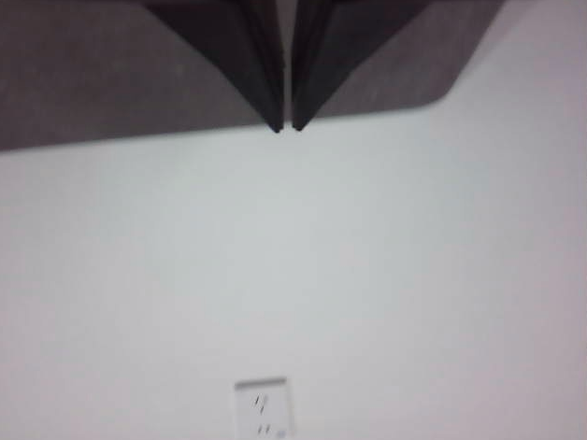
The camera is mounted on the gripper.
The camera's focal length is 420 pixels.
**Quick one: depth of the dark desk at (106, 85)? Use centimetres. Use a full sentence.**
In camera coordinates, the dark desk at (106, 85) has a depth of 63.2 centimetres.

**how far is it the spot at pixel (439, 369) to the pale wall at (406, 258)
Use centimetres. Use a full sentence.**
The actual distance between the spot at pixel (439, 369) and the pale wall at (406, 258) is close to 18.2 centimetres.

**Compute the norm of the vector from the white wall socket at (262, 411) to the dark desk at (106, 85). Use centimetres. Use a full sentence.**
As the crow flies, the white wall socket at (262, 411) to the dark desk at (106, 85) is 55.9 centimetres.

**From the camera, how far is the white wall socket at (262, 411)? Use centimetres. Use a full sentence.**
The photo places the white wall socket at (262, 411) at a depth of 68.0 centimetres.

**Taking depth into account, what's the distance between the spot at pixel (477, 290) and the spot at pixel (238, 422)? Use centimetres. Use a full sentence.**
The straight-line distance between the spot at pixel (477, 290) and the spot at pixel (238, 422) is 43.9 centimetres.

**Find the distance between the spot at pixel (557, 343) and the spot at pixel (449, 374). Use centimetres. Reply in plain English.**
Straight-line distance, the spot at pixel (557, 343) to the spot at pixel (449, 374): 17.7 centimetres.

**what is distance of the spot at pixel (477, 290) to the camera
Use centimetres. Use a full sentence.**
The camera is separated from the spot at pixel (477, 290) by 70.1 centimetres.

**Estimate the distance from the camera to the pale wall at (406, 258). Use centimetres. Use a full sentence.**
The pale wall at (406, 258) has a depth from the camera of 71.7 centimetres.

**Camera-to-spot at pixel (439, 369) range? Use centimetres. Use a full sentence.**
From the lens, the spot at pixel (439, 369) is about 68.1 centimetres away.

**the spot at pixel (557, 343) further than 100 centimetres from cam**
No

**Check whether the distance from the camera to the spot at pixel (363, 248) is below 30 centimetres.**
No

